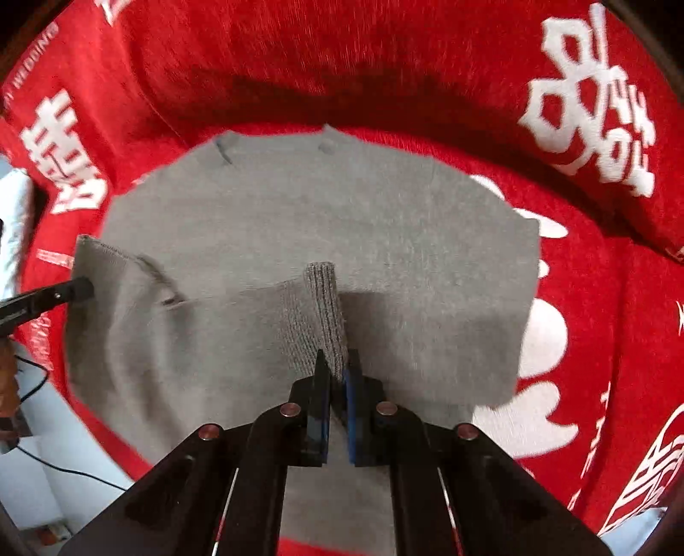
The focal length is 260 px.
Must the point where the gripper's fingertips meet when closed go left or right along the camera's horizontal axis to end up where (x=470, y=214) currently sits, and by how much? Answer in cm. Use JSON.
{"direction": "right", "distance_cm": 11.0}

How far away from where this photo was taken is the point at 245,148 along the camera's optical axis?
0.771ft

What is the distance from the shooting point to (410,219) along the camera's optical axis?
0.646ft

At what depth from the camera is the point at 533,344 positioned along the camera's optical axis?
0.539 feet

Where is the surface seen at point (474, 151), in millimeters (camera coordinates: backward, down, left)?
(-177, -118, -117)

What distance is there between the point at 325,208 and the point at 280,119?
100 millimetres

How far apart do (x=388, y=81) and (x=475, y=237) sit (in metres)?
0.136

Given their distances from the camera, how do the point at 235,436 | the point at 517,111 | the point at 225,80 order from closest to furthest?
the point at 235,436 < the point at 517,111 < the point at 225,80

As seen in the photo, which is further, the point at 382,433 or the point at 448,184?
the point at 448,184

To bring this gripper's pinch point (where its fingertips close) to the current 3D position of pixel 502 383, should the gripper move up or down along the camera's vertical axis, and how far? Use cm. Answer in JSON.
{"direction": "down", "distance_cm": 3.2}

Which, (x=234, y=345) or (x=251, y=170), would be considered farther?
(x=251, y=170)

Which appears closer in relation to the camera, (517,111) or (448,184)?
(517,111)

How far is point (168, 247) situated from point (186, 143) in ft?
0.455

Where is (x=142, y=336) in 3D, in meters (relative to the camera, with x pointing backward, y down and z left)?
(-0.195, 0.042, 0.180)

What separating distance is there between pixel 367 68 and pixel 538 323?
0.232 metres

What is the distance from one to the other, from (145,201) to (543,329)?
0.435 meters

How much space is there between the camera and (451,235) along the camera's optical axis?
7.47 inches

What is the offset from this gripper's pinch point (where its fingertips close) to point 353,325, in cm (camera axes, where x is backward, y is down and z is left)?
(-5.2, -1.3, -1.1)

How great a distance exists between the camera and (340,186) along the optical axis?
0.211 meters

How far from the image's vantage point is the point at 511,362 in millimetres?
160

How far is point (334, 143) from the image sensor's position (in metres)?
0.217

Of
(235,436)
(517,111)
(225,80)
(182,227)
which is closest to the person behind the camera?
(235,436)

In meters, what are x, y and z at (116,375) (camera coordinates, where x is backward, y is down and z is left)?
(-0.186, 0.085, 0.221)

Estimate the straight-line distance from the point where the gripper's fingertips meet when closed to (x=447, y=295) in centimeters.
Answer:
9.7

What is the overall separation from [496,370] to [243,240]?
222 millimetres

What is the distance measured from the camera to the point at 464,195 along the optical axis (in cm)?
19.6

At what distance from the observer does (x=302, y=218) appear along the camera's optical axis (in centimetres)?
20.7
